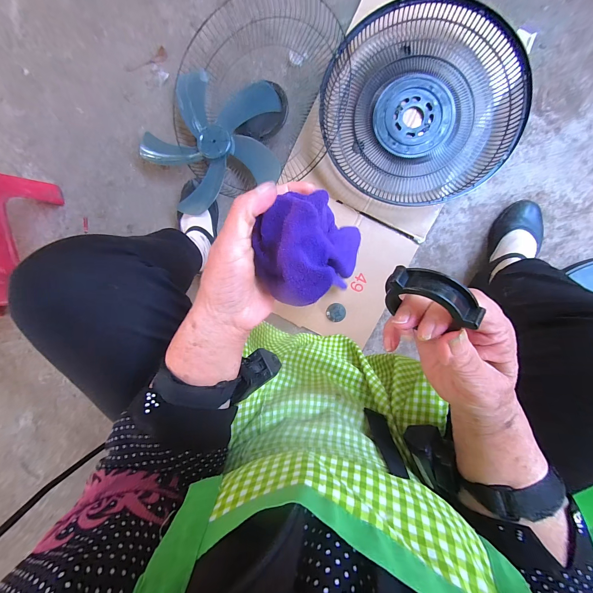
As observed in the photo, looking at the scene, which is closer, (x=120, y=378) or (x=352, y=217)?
(x=120, y=378)

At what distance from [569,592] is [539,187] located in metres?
0.69

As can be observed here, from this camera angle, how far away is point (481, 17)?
537 millimetres

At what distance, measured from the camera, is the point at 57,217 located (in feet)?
2.31

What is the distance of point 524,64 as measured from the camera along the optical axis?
0.52 metres

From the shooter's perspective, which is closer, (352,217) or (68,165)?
(352,217)

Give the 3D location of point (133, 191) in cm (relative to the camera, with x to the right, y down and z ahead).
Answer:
(-41.4, -26.8, 67.4)

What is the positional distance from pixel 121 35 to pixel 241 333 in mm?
865

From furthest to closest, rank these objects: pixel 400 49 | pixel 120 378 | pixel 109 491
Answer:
pixel 400 49
pixel 120 378
pixel 109 491

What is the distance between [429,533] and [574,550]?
0.457 ft

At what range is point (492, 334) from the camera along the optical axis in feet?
0.55

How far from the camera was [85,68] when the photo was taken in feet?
2.13

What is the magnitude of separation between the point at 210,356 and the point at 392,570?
17.3 cm

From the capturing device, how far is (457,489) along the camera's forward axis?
253mm

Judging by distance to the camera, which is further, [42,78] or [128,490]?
[42,78]

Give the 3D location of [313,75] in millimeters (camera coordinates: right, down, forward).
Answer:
(39, -497, 596)

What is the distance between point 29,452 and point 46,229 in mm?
671

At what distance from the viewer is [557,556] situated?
207mm

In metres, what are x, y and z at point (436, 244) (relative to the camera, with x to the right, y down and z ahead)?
(0.325, -0.122, 0.615)

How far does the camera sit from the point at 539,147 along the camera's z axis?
0.59 m

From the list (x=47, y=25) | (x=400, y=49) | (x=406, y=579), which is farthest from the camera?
(x=47, y=25)

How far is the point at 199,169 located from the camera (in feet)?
2.07

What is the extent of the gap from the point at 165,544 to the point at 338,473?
0.396 ft
